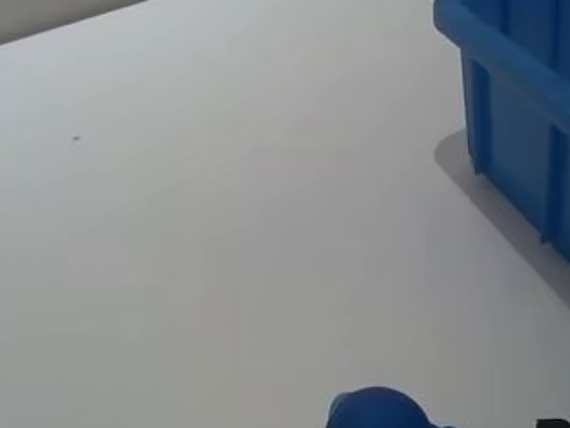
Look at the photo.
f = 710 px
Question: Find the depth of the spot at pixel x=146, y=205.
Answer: Roughly 30.0 cm.

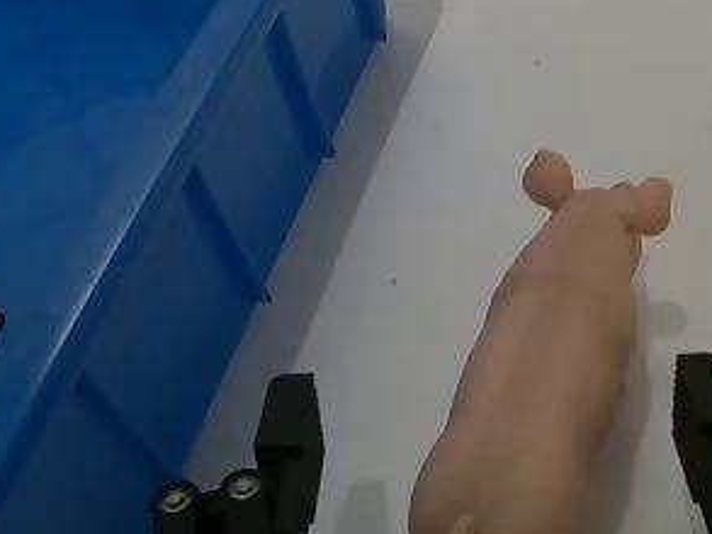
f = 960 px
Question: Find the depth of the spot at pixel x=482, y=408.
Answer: Roughly 16.4 cm.

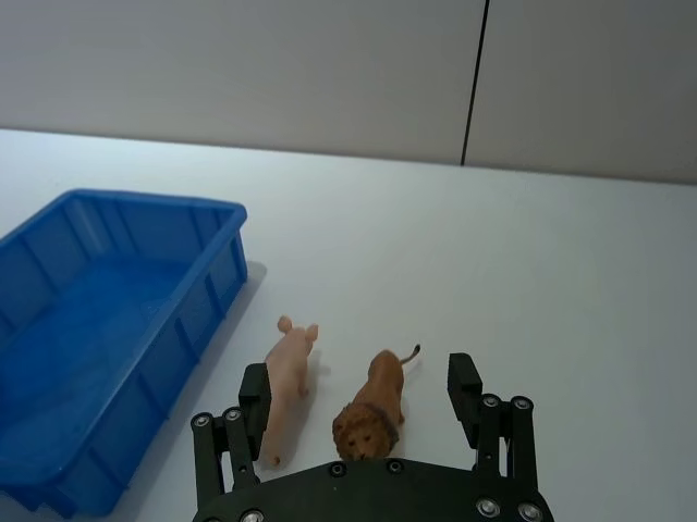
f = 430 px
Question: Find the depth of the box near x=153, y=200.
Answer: Roughly 37.7 cm.

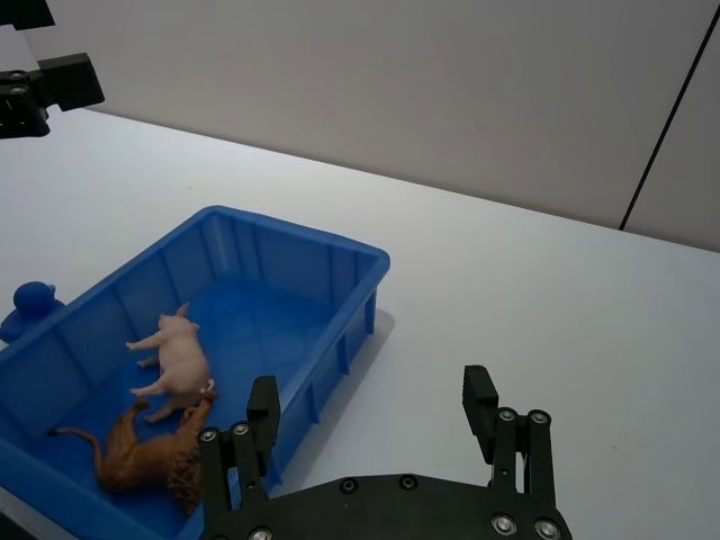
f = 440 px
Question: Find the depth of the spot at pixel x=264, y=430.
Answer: Roughly 15.0 cm.

